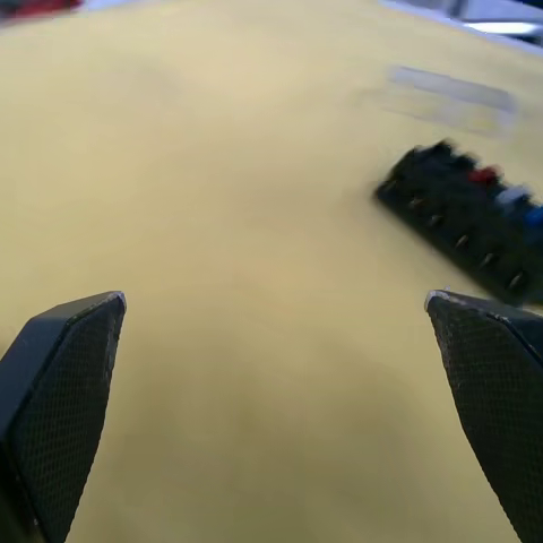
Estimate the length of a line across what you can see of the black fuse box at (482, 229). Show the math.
True size ≈ 4.6 cm
Opposite edges: (460, 266), (509, 186)
Size in the image = sqrt((509 - 460)^2 + (266 - 186)^2) = 94 px
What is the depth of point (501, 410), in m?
0.074
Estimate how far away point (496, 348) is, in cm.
7.6
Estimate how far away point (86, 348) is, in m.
0.078
